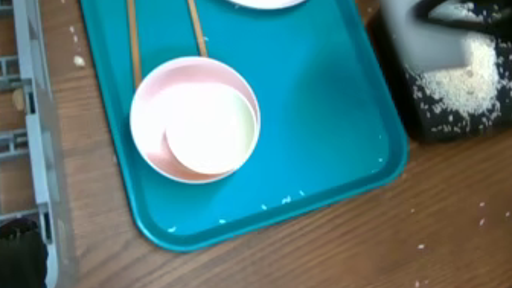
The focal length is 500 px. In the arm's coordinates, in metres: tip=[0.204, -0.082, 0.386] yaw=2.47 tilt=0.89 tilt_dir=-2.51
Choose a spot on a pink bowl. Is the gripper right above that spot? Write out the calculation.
Pink bowl: at (188, 70)
Where the gripper would land: (141, 267)
Error right in the image ≈ 0.020 m
Error up in the image ≈ 0.174 m
Image right, in the arm's axes = (cos(yaw), sin(yaw)) = (cos(2.47), sin(2.47)) = (-0.783, 0.622)
Image up, in the arm's axes = (-sin(yaw), cos(yaw)) = (-0.622, -0.783)
Move = error right * image right + error up * image up = 0.020 * (-0.783, 0.622) + 0.174 * (-0.622, -0.783) = (-0.124, -0.124) m
New position = tip + move = (0.204, -0.082) + (-0.124, -0.124) = (0.080, -0.206) m
Length of the move = sqrt((-0.124)^2 + (-0.124)^2) = 0.175 m
Lined up (within 0.02 m)? 0.175 >= 0.02, so no
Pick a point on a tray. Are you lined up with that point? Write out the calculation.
Tray: at (331, 153)
Where the gripper would land: (141, 267)
Error right in the image ≈ 0.185 m
Error up in the image ≈ 0.119 m
Image right, in the arm's axes = (cos(yaw), sin(yaw)) = (cos(2.47), sin(2.47)) = (-0.783, 0.622)
Image up, in the arm's axes = (-sin(yaw), cos(yaw)) = (-0.622, -0.783)
Move = error right * image right + error up * image up = 0.185 * (-0.783, 0.622) + 0.119 * (-0.622, -0.783) = (-0.219, 0.022) m
New position = tip + move = (0.204, -0.082) + (-0.219, 0.022) = (-0.015, -0.060) m
Length of the move = sqrt((-0.219)^2 + 0.022^2) = 0.220 m
Lined up (within 0.02 m)? 0.220 >= 0.02, so no
